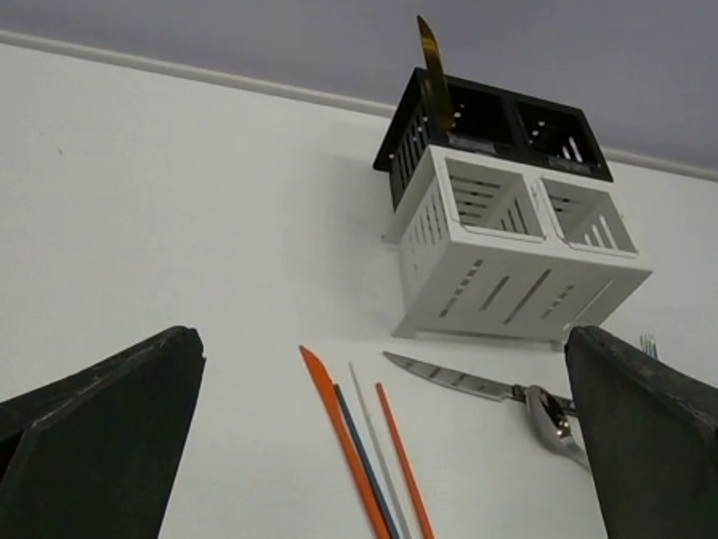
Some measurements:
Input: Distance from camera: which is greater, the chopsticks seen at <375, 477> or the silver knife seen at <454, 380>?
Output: silver knife
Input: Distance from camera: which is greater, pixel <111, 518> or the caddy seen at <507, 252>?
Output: caddy seen at <507, 252>
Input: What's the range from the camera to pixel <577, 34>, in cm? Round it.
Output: 72
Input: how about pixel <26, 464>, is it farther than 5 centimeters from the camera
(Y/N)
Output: Y
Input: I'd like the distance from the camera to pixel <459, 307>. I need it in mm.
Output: 518
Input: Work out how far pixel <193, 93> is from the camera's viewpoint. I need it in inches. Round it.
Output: 26
